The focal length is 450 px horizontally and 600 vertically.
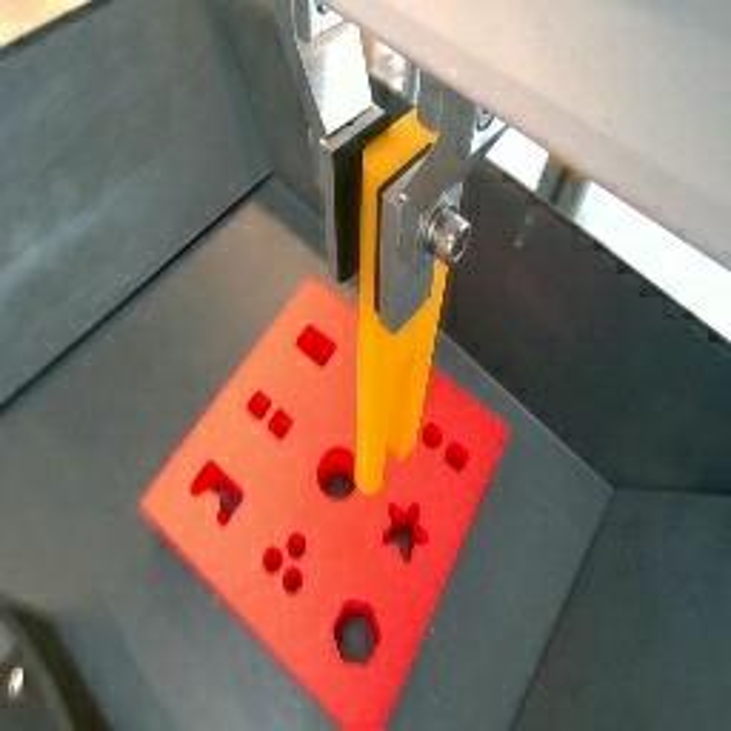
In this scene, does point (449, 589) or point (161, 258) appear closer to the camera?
point (449, 589)

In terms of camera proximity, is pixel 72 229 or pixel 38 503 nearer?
pixel 38 503

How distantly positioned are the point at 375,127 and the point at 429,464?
11.30 inches

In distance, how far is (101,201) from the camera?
0.483 meters

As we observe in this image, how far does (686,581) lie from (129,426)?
1.645ft

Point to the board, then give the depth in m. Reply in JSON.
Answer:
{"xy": [246, 472], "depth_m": 0.378}

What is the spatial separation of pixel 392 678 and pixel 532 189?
1.058ft

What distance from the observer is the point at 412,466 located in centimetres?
38.6

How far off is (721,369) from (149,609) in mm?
485

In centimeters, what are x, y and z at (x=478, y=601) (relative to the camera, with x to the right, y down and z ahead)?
(10.7, 15.6, 39.2)

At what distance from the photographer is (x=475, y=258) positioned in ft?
1.471

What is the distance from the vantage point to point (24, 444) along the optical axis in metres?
0.430

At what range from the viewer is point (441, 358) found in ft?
1.614

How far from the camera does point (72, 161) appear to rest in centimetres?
46.8

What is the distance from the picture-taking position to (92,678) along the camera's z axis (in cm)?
35.5

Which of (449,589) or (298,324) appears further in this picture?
(298,324)

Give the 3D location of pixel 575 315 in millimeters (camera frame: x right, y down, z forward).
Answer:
(199, -34, 403)

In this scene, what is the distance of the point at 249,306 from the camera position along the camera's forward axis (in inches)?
19.96
